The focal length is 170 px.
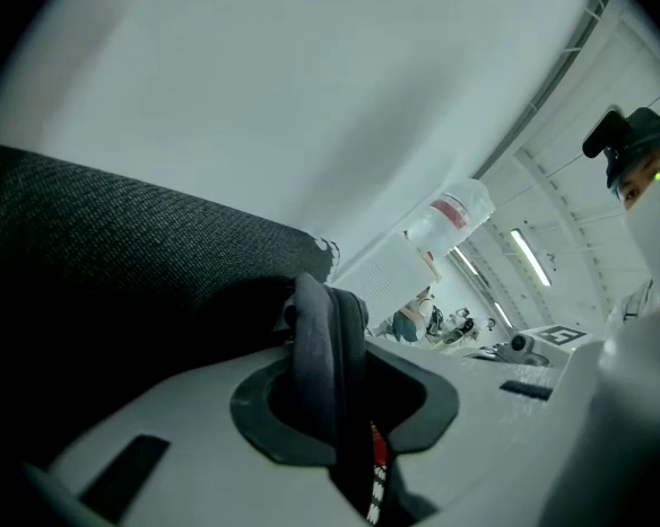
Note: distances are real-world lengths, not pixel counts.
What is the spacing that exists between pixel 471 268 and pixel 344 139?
17.358 ft

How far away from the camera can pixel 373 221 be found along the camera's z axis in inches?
22.42

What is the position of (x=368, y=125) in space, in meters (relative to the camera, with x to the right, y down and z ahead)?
(0.051, -0.189, 0.190)

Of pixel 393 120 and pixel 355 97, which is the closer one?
pixel 355 97

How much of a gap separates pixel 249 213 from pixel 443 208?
838 millimetres

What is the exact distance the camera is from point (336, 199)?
30.3 centimetres

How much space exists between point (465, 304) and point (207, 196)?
221.73 inches

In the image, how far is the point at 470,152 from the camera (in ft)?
2.300

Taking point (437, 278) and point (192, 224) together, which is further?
point (437, 278)

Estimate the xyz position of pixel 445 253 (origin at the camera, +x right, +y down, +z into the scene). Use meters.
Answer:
(0.588, -0.048, 0.759)

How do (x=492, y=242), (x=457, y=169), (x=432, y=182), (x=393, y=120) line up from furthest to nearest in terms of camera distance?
(x=492, y=242)
(x=457, y=169)
(x=432, y=182)
(x=393, y=120)

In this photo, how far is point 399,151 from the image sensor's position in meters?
0.291

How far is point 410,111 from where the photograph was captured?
20.0cm

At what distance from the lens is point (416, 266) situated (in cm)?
73.2

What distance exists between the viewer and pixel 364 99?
0.147 metres

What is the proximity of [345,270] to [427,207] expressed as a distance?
545mm

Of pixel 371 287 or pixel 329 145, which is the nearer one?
pixel 329 145

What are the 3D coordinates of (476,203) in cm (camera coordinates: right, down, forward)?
(70.7, -28.7, 63.3)

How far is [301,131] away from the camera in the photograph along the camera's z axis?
0.480ft

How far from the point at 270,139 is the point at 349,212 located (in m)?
0.277

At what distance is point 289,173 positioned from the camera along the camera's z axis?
18.7 centimetres

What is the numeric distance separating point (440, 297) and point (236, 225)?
5362 mm

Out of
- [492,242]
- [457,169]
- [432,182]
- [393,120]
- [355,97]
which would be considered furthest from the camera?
[492,242]
